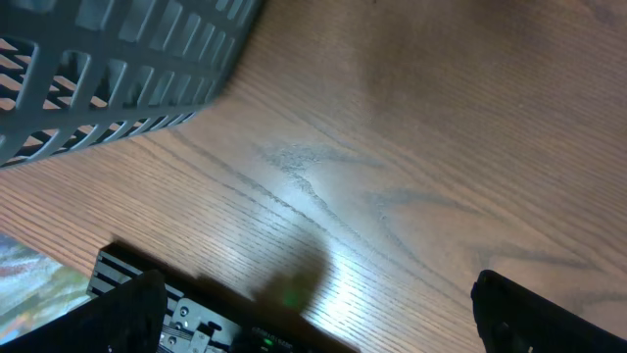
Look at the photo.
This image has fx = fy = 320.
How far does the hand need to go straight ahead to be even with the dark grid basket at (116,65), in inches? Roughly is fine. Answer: 4 inches.
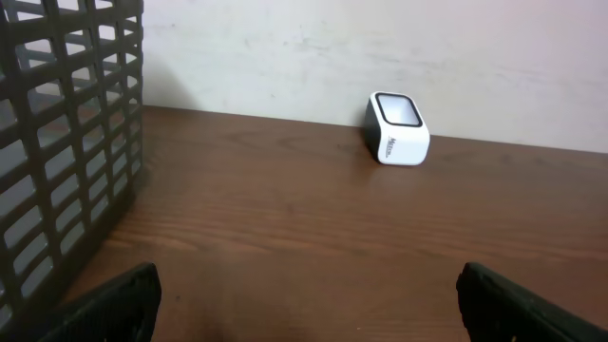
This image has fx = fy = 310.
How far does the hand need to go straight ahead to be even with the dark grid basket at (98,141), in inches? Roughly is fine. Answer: 6 inches.
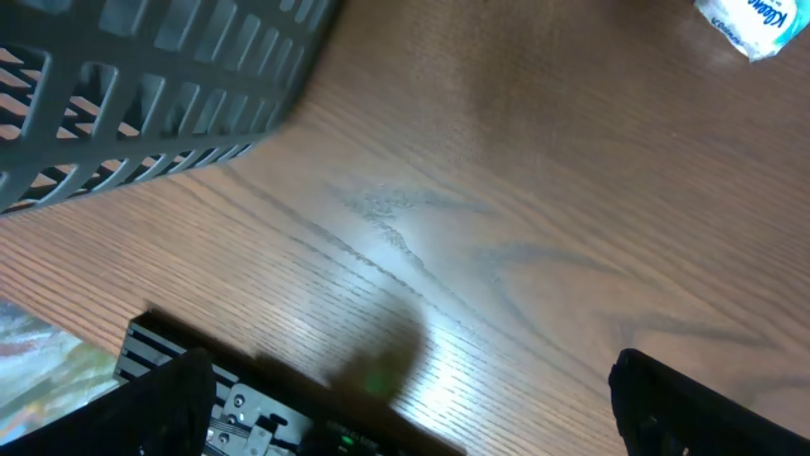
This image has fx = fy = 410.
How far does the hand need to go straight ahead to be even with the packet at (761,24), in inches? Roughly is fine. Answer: 7 inches.
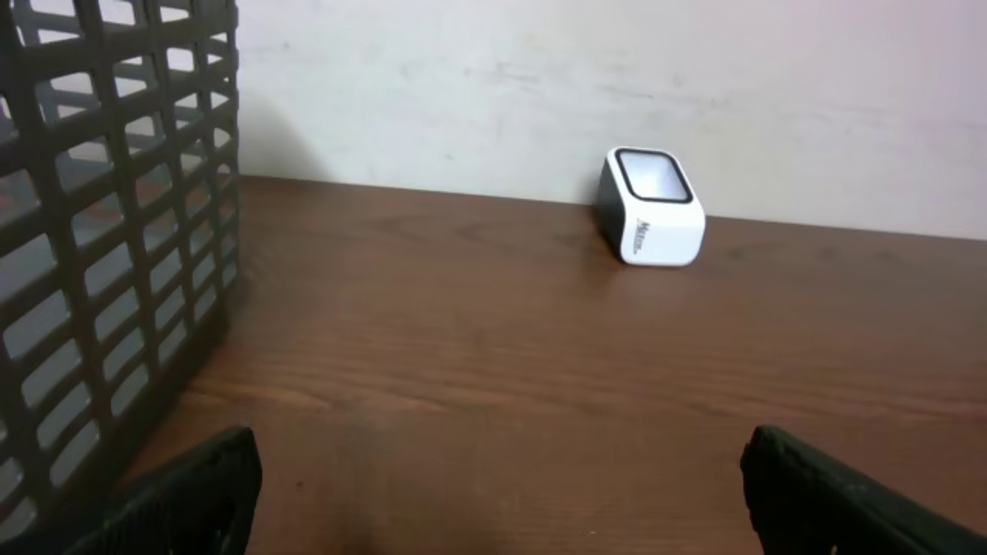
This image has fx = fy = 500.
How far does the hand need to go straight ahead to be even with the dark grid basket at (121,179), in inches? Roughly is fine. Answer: 5 inches.
